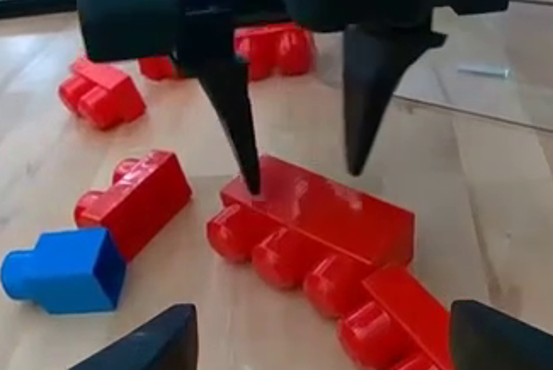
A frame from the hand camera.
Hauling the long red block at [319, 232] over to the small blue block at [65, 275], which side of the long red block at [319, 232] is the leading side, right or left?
Left
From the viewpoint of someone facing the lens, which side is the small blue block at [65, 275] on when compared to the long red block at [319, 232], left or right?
Right
